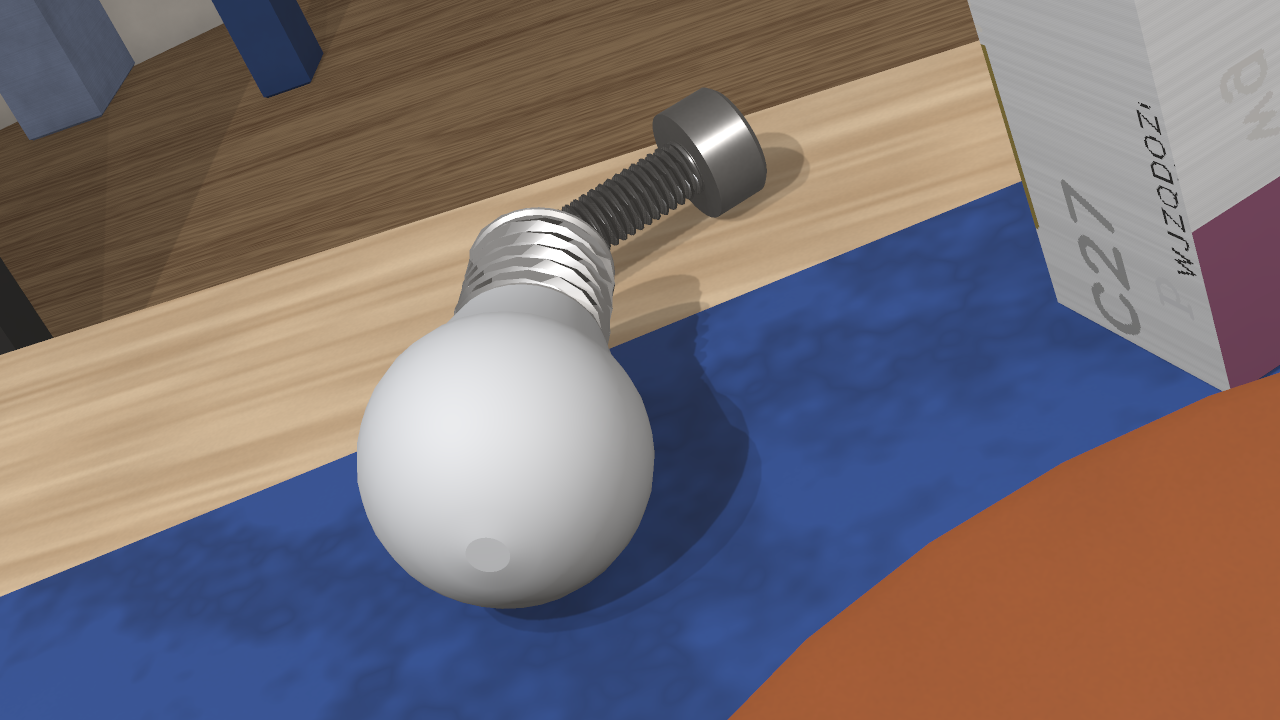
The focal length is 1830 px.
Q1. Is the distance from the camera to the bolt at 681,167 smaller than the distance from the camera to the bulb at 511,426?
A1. no

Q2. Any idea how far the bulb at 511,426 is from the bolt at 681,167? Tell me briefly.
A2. roughly 10.9 centimeters

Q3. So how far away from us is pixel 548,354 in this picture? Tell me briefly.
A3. Roughly 25.6 centimeters from the viewpoint.

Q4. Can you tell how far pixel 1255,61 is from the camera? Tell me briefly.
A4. Pixel 1255,61 sits about 23.5 centimeters away.

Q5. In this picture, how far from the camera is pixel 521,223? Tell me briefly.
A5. Roughly 30.4 centimeters.

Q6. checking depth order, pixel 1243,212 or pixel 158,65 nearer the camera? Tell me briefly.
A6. Pixel 1243,212 is closer to the camera.

